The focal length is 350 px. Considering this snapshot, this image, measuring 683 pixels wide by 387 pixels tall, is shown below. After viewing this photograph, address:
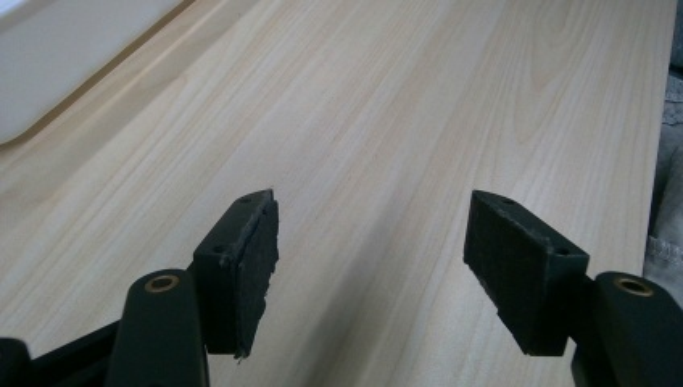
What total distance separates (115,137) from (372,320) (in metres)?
0.144

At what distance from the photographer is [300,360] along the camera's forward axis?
0.132 metres

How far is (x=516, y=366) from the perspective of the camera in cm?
13.7

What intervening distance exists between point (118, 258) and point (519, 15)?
262 millimetres

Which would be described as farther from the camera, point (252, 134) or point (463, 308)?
point (252, 134)

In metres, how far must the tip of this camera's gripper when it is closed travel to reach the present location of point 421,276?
0.051

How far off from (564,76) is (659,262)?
0.112 metres

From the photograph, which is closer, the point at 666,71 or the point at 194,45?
the point at 194,45

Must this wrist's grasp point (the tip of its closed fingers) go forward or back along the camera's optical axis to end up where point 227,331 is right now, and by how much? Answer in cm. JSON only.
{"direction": "back", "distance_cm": 4.5}

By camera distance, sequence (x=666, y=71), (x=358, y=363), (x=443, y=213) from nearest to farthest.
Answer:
(x=358, y=363) → (x=443, y=213) → (x=666, y=71)

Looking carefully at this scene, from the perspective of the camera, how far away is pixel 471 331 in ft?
0.465

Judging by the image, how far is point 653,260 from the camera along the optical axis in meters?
0.178

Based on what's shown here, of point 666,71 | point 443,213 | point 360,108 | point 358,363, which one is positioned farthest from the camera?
point 666,71

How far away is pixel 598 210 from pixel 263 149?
16.6 centimetres

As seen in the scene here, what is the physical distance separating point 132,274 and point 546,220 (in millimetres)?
184

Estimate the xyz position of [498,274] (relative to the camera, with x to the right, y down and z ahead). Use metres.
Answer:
(0.039, 0.020, 0.086)

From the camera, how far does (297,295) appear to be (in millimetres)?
142

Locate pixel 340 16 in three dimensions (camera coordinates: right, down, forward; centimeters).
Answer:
(-0.1, -10.6, 20.9)

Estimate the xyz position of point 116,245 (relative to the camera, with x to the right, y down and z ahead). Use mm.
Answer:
(-93, 21, 144)

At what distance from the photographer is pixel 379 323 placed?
0.460 ft

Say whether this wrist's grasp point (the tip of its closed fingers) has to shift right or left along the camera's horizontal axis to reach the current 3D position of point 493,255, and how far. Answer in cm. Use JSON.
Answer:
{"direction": "right", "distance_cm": 2.9}

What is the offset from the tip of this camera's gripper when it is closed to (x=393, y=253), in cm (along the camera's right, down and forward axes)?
(1.3, 1.9, 3.9)

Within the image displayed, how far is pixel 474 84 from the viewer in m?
0.196

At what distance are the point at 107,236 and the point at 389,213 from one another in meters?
0.121

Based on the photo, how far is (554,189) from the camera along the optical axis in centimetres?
17.2

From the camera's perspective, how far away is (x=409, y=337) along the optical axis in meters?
0.139

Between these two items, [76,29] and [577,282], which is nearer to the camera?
[577,282]
